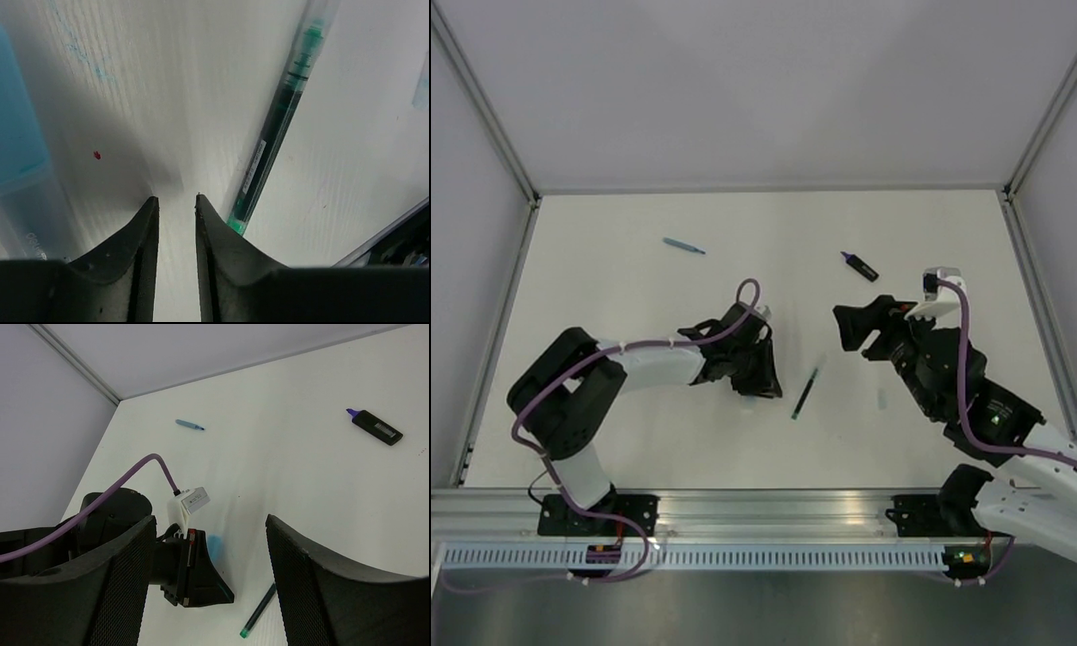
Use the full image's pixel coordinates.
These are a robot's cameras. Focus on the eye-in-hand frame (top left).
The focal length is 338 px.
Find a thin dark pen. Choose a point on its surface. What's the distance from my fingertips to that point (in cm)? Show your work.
Where the fingertips would meet: pixel (175, 200), depth ≈ 14.9 cm
Thin dark pen: pixel (281, 118), depth ≈ 16.2 cm
Ahead = object depth − fingertip depth = 16.2 − 14.9 = 1.3 cm
Right of the fingertips ≈ 5.1 cm
Down from the fingertips ≈ -3.8 cm
Total distance = √(ahead² + right² + down²) = √(1.3² + 5.1² + (-3.8)²) = 6.5 cm
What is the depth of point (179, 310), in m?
0.205
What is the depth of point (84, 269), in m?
0.073
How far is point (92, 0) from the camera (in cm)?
9.9
